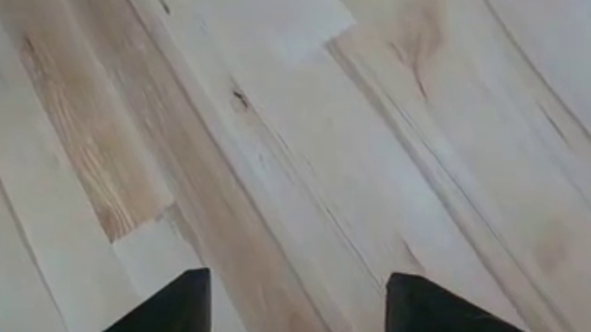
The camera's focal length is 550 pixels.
In this picture, how far from the camera is pixel (400, 256)?
Options: 15.5cm | 26.6cm
26.6cm
In this picture, how far from the camera is pixel (161, 232)?
Options: 15.2cm | 28.8cm | 8.0cm
28.8cm
In this picture, how far from the camera is pixel (34, 278)?
Options: 29.4cm | 141.5cm | 13.4cm | 64.4cm
29.4cm
In this picture, how far from the camera is pixel (478, 300)?
Options: 43.5cm | 15.0cm | 25.6cm
25.6cm
In this picture, how far from the camera is pixel (93, 177)?
Options: 100.6cm | 30.3cm | 55.2cm
30.3cm
In this picture, how far from the camera is pixel (104, 105)?
Options: 31.2cm | 15.3cm | 130.6cm | 63.9cm
31.2cm
If I'm looking through this camera, how far away is pixel (232, 210)?
Options: 6.1cm | 2.8cm | 28.5cm | 13.2cm
28.5cm
